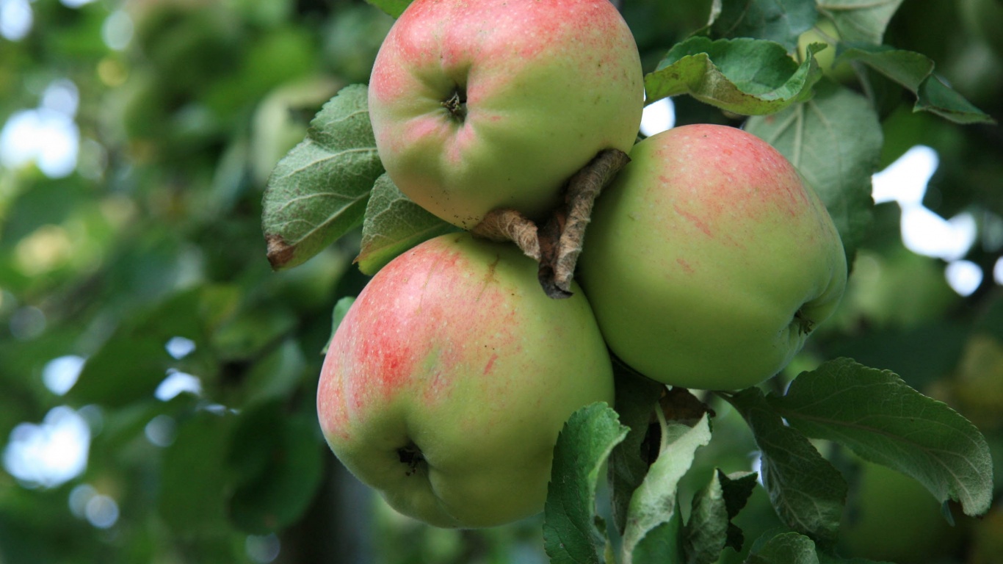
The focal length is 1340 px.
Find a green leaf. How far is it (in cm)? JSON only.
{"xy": [893, 429], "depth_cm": 34.9}
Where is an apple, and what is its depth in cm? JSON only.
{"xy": [460, 381], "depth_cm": 32.0}
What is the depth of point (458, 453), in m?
0.323
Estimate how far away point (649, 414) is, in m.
0.350
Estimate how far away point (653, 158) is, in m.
0.341
